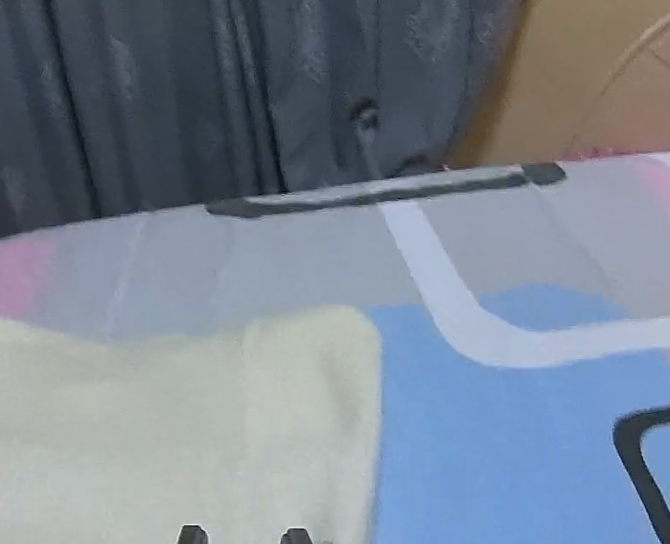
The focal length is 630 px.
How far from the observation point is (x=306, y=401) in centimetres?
21.2

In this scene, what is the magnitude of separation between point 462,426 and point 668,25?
130.3 centimetres

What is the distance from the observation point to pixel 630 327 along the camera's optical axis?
0.274 meters

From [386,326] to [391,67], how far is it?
95.4 centimetres

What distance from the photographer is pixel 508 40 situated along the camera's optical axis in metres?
1.143

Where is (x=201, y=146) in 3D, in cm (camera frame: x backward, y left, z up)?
(-126.7, 26.4, 26.1)

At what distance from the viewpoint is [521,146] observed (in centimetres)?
127.4

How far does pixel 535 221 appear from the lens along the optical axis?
374 mm

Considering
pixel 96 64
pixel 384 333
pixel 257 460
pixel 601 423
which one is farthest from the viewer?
pixel 96 64

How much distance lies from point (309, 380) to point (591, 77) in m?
1.229

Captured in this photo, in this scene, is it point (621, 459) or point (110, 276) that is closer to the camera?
point (621, 459)

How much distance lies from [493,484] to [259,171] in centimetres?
112.0

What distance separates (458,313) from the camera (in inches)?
11.67

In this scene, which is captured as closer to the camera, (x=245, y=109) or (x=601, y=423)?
(x=601, y=423)

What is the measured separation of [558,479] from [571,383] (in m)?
0.053

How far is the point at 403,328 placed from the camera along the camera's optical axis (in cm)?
28.9

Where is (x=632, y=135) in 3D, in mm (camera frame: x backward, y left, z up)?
(-1278, -654, 318)

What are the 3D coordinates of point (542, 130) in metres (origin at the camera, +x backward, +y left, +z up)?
(-1.264, -0.434, 0.303)

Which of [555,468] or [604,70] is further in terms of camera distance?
[604,70]

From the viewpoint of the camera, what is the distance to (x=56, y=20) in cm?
107.8

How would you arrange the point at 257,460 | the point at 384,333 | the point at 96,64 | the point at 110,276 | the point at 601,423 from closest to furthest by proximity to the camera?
the point at 257,460 → the point at 601,423 → the point at 384,333 → the point at 110,276 → the point at 96,64

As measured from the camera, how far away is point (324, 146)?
1219 mm

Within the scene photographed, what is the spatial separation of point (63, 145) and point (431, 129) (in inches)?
28.14
